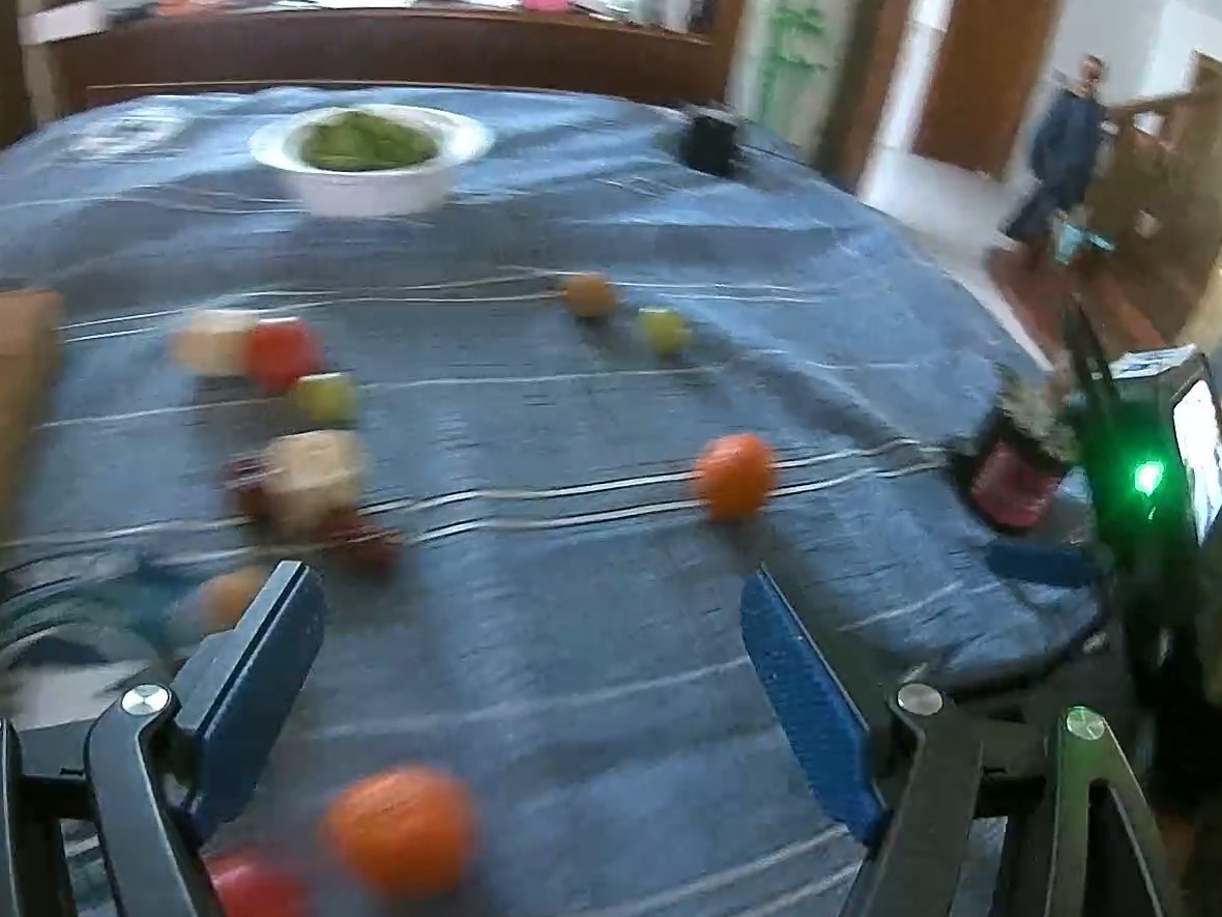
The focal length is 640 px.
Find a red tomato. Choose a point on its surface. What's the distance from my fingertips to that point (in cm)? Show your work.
Where the fingertips would meet: at (531, 564), depth: about 13.1 cm
Red tomato: at (283, 348), depth: about 26.1 cm
Ahead = object depth - fingertip depth = 26.1 - 13.1 = 13.0 cm
Right of the fingertips: about -10.8 cm
Down from the fingertips: about -5.6 cm
Total distance = sqrt(ahead^2 + right^2 + down^2) = sqrt(13.0^2 + (-10.8)^2 + (-5.6)^2) = 17.8 cm
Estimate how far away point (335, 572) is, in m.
0.205
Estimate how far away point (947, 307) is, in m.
0.370
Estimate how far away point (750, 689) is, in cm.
18.4
